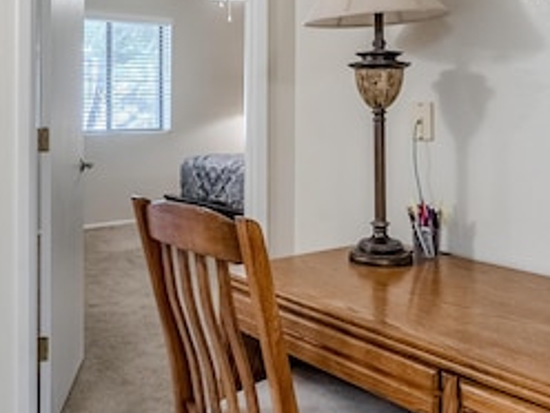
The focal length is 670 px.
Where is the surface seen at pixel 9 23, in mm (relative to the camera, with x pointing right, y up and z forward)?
(-885, 610, 2142)

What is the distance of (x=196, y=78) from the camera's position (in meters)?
6.65

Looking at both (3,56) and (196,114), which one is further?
(196,114)

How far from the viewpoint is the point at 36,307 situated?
93.0 inches

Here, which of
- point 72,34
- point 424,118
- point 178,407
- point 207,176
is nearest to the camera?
point 178,407

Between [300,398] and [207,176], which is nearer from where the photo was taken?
[300,398]

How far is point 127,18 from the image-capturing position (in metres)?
6.04

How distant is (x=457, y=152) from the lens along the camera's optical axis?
1.97 metres

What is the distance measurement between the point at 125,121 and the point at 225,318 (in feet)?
17.2

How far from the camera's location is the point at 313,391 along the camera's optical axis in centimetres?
171

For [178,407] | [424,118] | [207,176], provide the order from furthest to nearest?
1. [207,176]
2. [424,118]
3. [178,407]

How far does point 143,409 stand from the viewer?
2.77 m

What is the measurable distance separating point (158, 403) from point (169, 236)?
1.67 m

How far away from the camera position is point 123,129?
20.5ft

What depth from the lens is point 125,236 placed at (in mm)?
5802

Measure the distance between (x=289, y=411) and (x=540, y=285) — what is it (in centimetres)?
76

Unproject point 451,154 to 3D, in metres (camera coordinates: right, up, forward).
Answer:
(0.51, 0.16, 1.99)

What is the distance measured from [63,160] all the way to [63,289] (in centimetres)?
50

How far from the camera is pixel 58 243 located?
258 centimetres

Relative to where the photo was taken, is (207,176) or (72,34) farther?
(207,176)

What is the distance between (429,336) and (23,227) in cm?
146

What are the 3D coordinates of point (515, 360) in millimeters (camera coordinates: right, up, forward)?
(409, -255, 1224)

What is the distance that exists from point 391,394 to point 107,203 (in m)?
5.12
